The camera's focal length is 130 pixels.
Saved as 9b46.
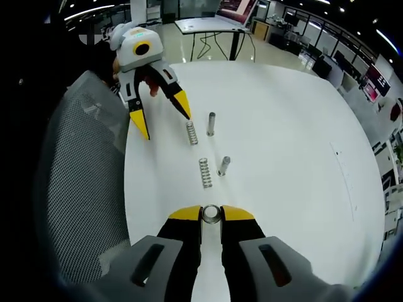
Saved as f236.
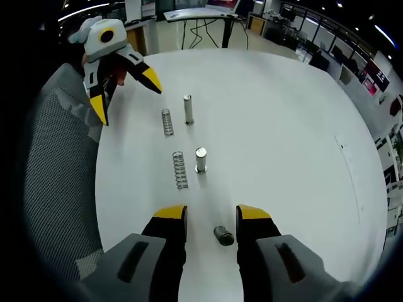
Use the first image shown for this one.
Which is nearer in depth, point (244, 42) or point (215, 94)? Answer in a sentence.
Weighing point (244, 42) against point (215, 94) for camera distance, the nearer is point (215, 94).
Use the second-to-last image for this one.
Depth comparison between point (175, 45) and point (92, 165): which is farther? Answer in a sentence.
Ranking point (175, 45) and point (92, 165) by depth, the farther comes out as point (175, 45).
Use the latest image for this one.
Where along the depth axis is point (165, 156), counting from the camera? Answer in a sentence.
The picture puts point (165, 156) at a depth of 19.9 cm.
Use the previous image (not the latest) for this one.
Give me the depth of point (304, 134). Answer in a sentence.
Judging by eye, point (304, 134) is 30.2 cm from the camera.
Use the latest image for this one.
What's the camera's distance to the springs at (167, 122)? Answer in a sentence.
The distance between the lens and the springs at (167, 122) is 22.5 cm.
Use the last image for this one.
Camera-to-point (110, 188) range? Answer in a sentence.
The distance between the lens and point (110, 188) is 16.7 cm.
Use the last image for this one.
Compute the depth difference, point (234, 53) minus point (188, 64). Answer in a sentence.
With point (188, 64) set to zero depth, point (234, 53) sits at 6.3 cm.
